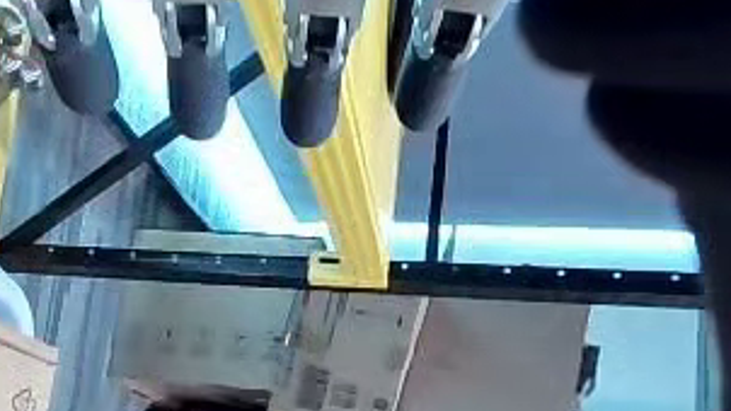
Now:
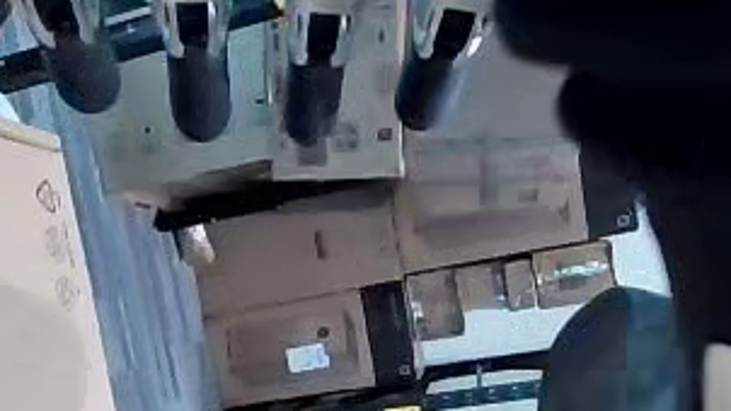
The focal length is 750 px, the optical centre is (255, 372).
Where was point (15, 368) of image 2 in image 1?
out of view
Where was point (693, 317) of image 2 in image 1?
on the gripper
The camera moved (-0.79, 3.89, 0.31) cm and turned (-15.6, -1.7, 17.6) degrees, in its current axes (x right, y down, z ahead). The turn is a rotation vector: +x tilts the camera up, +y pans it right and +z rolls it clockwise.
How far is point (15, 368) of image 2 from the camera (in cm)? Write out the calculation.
Match in image 1: out of view, so can't triangulate
Depth by eye ≈ 34.9 cm
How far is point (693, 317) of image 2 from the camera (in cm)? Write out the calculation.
Match in image 1: it moves with the camera, so can't triangulate
Depth by eye ≈ 6.6 cm
